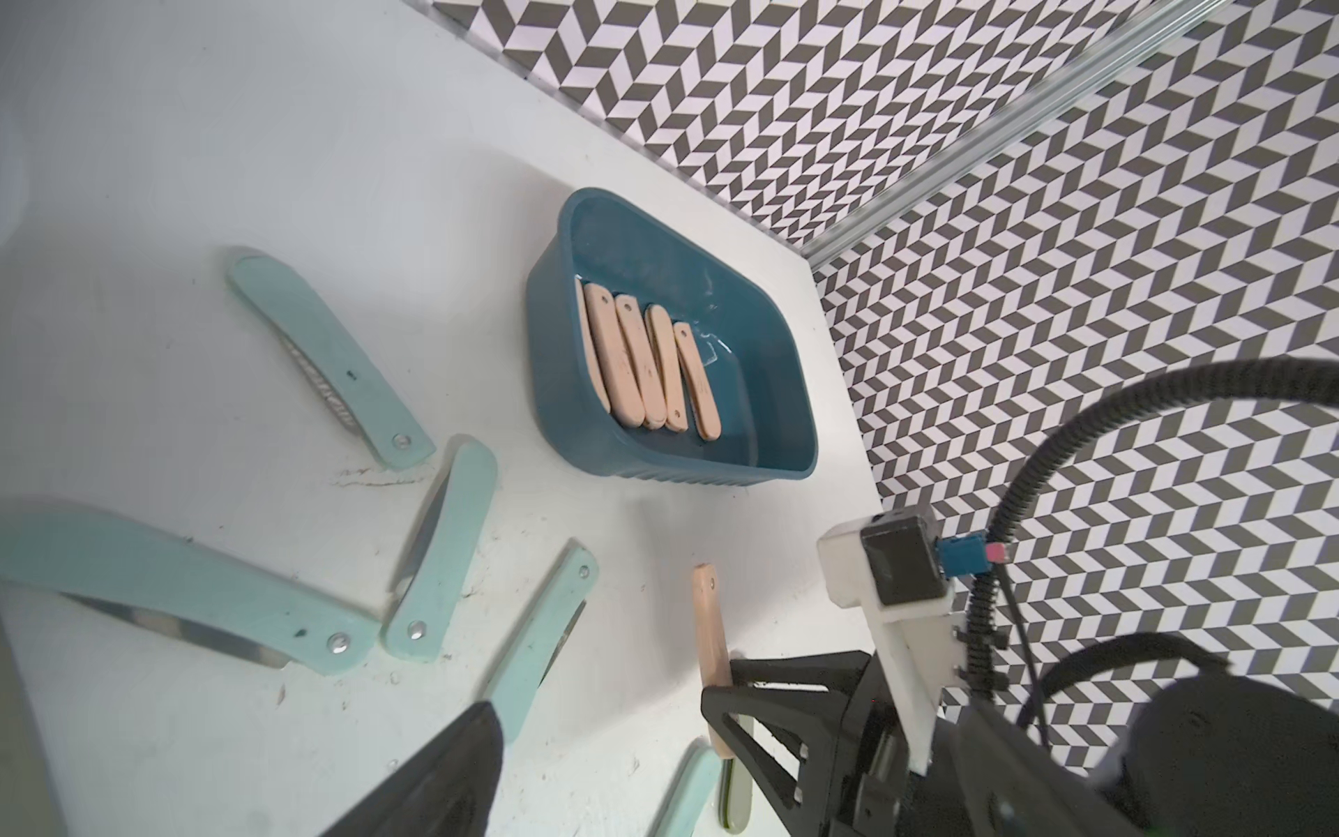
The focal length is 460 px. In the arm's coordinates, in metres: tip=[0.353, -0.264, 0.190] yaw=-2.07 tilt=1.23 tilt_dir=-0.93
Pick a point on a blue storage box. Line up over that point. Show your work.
Blue storage box: at (611, 245)
Where the gripper would land: (396, 737)
Gap right in the image ~ 0.032 m
Gap up in the image ~ 0.279 m
Image right, in the arm's axes = (cos(yaw), sin(yaw)) = (cos(-2.07), sin(-2.07)) = (-0.479, -0.878)
Image up, in the arm's axes = (-sin(yaw), cos(yaw)) = (0.878, -0.479)
Move = gap right * image right + gap up * image up = 0.032 * (-0.479, -0.878) + 0.279 * (0.878, -0.479) = (0.230, -0.162) m
New position = tip + move = (0.353, -0.264) + (0.230, -0.162) = (0.583, -0.426) m
Distance to move = sqrt(0.230**2 + (-0.162)**2) = 0.281 m
Lined up already (within 0.02 m)? 0.281 >= 0.02, so no
